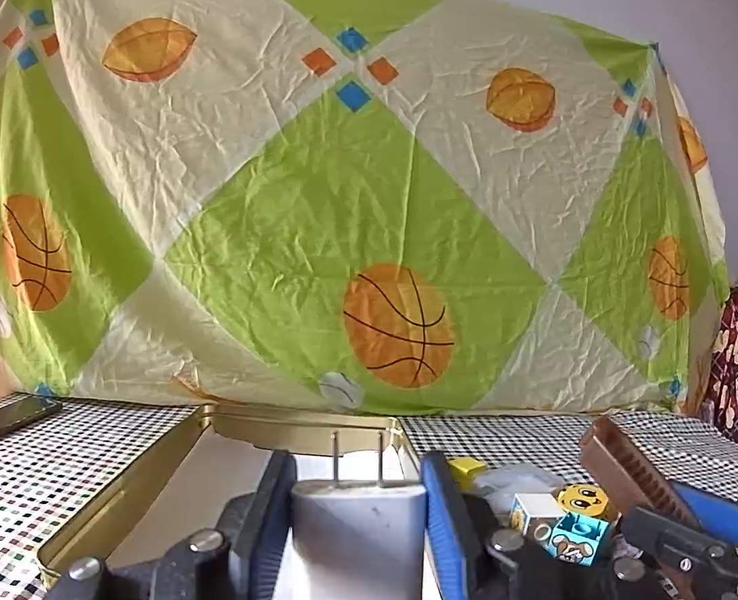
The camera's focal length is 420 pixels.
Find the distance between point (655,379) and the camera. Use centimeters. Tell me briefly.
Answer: 63.7 centimeters, roughly.
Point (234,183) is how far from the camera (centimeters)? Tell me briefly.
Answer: 48.8 centimeters or so.
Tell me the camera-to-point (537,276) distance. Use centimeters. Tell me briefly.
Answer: That's 58.4 centimeters.
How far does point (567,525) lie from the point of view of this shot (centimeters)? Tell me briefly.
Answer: Somewhere near 21.0 centimeters.
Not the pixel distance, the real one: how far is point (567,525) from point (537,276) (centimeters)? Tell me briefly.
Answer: 43.1 centimeters
